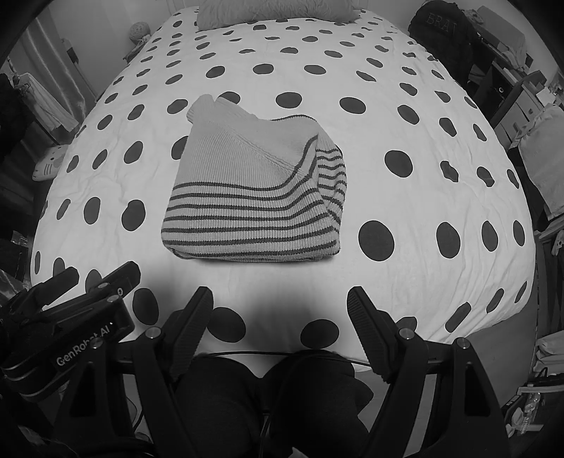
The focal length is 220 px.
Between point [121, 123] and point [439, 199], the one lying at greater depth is point [121, 123].
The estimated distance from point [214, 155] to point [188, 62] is 57.1 centimeters.
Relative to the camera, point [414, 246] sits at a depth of 31.3 centimeters.
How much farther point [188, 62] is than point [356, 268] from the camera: 25.0 centimeters.
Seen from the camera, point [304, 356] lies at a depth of 28.5 centimeters.
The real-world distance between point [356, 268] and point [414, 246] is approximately 11.2 centimeters.
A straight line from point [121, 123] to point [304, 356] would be 76.4 centimeters long.
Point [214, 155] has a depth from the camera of 37.2 centimeters.
